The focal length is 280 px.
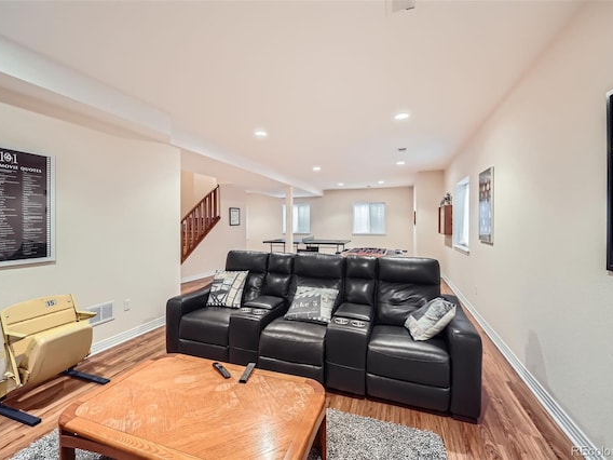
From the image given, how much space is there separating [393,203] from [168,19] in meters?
9.00

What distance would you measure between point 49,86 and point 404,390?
3.57 meters

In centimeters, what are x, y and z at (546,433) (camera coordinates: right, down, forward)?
(153, 130, 186)

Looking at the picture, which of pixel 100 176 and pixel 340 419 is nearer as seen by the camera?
pixel 340 419

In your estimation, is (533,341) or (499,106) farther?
(499,106)

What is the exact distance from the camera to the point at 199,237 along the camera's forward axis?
666 cm

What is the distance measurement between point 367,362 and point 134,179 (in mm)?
3133

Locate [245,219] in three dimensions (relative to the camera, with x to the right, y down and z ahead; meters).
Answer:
(-1.92, -0.32, 8.69)

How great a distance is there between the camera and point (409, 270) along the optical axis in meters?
2.73

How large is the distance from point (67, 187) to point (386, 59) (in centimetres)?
308

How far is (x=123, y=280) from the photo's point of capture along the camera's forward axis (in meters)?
3.14

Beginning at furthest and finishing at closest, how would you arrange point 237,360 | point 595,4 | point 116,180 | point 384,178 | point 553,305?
point 384,178
point 116,180
point 237,360
point 553,305
point 595,4

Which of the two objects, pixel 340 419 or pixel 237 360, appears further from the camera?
pixel 237 360

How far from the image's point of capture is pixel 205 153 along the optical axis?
4.23 m

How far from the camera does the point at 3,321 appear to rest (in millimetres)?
1952

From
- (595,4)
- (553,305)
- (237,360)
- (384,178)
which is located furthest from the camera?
(384,178)

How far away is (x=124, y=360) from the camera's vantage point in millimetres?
2757

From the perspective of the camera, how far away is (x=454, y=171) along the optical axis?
5571 mm

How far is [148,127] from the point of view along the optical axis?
299cm

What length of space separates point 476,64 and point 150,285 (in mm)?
4092

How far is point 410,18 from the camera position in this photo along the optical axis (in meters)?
1.80

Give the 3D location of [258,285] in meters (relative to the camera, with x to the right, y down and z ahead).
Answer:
(-0.55, 0.63, 3.15)

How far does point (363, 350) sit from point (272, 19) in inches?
93.2
